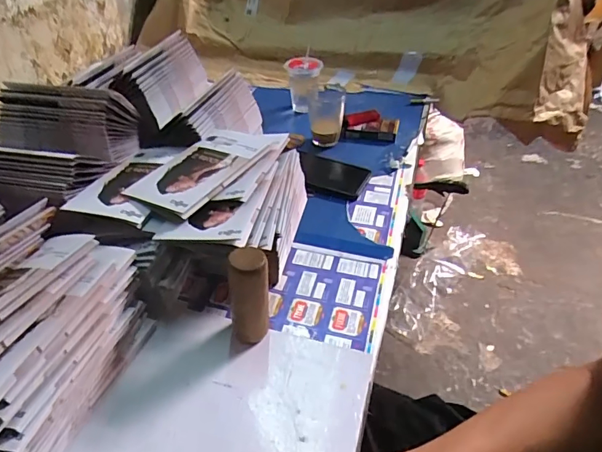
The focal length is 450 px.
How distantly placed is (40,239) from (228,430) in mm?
273

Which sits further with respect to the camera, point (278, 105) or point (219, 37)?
point (219, 37)

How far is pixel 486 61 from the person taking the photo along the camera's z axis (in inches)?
35.79

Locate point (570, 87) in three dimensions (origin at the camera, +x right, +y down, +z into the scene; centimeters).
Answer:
(50.6, -26.1, 87.1)

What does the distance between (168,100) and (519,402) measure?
0.611m

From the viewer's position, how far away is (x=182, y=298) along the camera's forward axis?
0.532 m

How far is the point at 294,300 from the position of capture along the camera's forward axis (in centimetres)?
53.3

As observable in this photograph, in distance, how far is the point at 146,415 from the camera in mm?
425

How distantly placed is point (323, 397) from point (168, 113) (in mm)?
482

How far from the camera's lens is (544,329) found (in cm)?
145.1

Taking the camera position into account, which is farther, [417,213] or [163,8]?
[417,213]

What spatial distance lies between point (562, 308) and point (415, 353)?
20.90 inches

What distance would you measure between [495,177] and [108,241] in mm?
1948

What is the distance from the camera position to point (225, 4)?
3.428 ft

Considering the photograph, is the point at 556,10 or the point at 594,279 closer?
the point at 556,10

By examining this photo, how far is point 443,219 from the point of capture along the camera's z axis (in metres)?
1.807

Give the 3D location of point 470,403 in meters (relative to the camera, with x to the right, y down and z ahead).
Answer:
(0.470, 0.493, 1.281)

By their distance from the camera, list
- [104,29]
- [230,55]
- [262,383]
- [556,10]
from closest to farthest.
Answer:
[262,383] < [556,10] < [104,29] < [230,55]

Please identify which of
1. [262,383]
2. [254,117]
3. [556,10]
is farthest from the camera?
[556,10]

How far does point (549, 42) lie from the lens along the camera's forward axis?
83.3 centimetres

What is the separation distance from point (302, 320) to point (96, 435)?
23.4 centimetres

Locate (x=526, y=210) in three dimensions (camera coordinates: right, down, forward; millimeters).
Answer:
(915, -64, 1876)

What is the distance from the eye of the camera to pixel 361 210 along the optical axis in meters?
0.662
